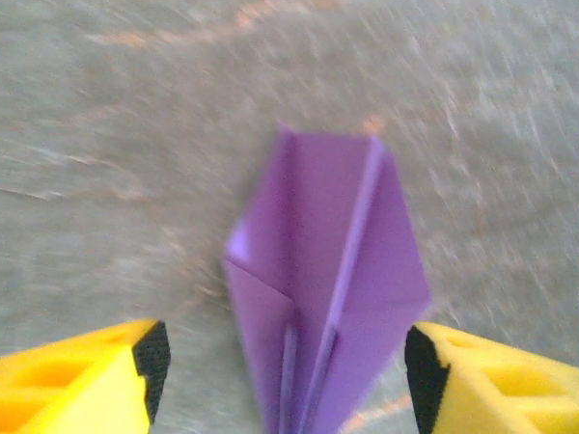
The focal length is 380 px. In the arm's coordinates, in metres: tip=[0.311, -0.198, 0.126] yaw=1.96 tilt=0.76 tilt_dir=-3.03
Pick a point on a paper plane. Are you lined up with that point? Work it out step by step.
Paper plane: pixel (327, 289)
Spot straight below the gripper: (229, 325)
Gap right in the picture: about 0.048 m
Gap up in the picture: about 0.017 m
Picture right, in the arm's axes = (cos(yaw), sin(yaw)) = (cos(1.96), sin(1.96)) = (-0.379, 0.925)
Picture up, in the arm's axes = (-sin(yaw), cos(yaw)) = (-0.925, -0.379)
Move = gap right * picture right + gap up * picture up = 0.048 * (-0.379, 0.925) + 0.017 * (-0.925, -0.379) = (-0.034, 0.038) m
New position = tip + move = (0.311, -0.198) + (-0.034, 0.038) = (0.277, -0.160) m
Length of the move = sqrt((-0.034)^2 + 0.038^2) = 0.051 m
Lined up (within 0.02 m)? 0.051 >= 0.02, so no
